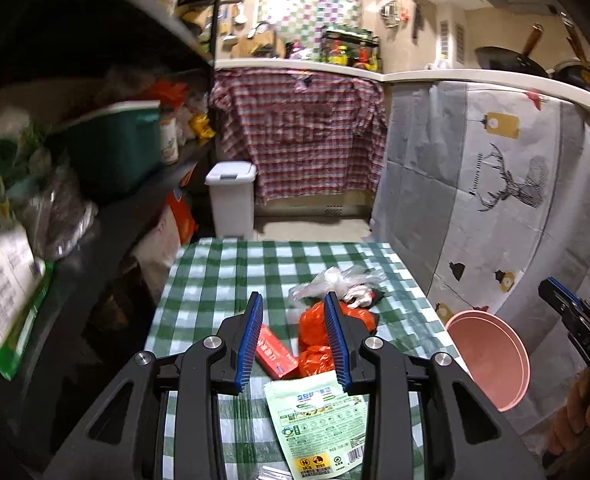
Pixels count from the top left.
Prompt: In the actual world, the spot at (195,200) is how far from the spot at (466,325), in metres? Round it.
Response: 1.12 metres

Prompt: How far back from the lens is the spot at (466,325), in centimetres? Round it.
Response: 40 centimetres

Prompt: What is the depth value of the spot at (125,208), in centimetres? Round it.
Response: 30 centimetres

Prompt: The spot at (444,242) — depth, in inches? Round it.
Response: 26 inches

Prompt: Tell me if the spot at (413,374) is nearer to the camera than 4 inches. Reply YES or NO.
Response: YES

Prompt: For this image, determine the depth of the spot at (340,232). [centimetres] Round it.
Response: 124 centimetres

